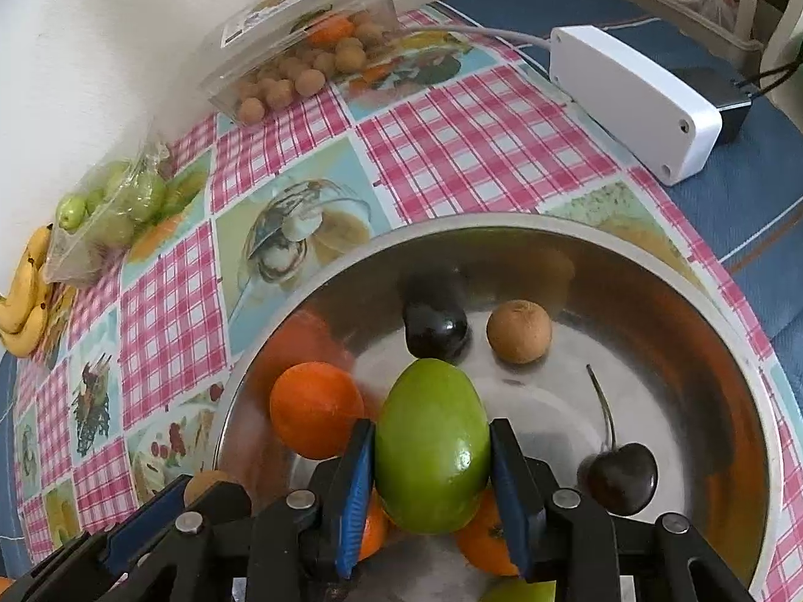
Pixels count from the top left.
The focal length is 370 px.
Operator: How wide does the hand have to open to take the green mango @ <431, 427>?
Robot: around 3.3 cm
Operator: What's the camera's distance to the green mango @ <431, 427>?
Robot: around 10.1 cm
